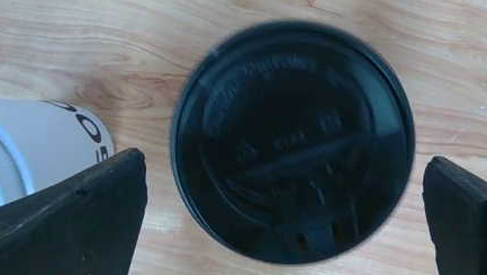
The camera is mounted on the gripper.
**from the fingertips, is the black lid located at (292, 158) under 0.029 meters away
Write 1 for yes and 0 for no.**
1

